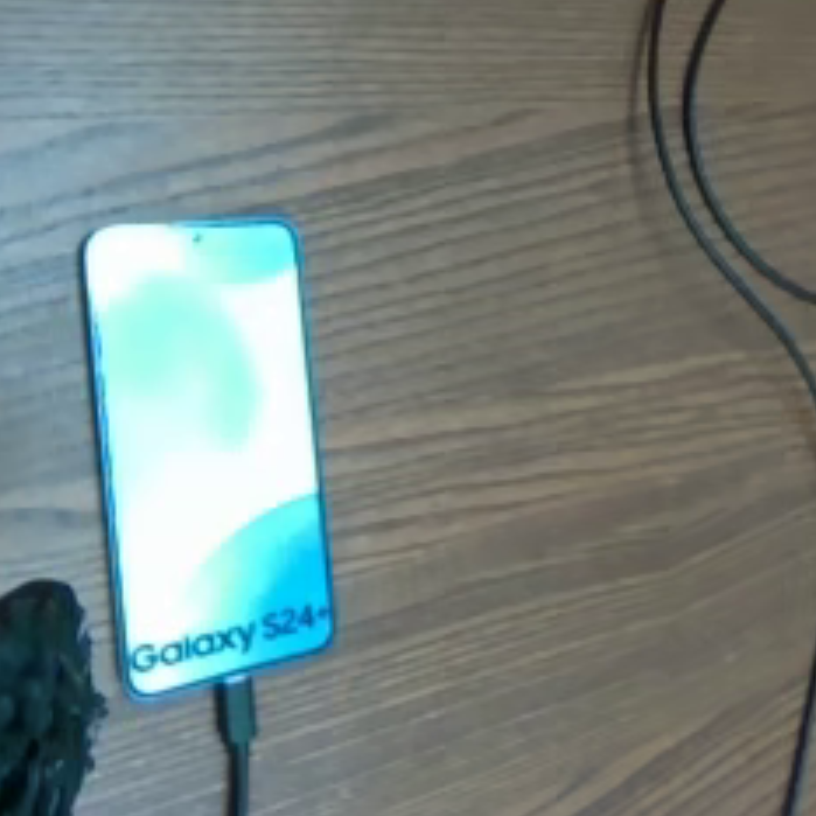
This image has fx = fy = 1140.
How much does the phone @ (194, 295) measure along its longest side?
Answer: approx. 15.6 centimetres
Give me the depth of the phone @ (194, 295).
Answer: approx. 39.8 centimetres
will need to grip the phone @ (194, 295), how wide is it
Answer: approx. 7.2 centimetres
